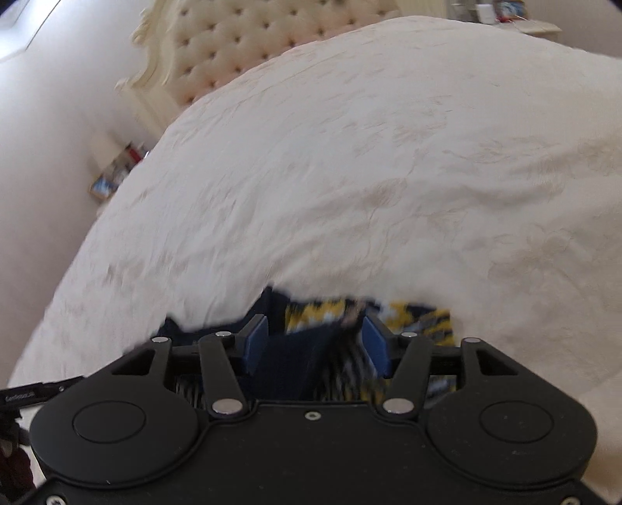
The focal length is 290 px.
What is the depth value of the surface at <154, 316>, in cm? 36.1
What depth would a depth sensor at the camera report for the surface at <205, 195>, in cm? 52.4
Compute the depth of the surface at <468, 194> in camera coordinates. (in cm) 25.5
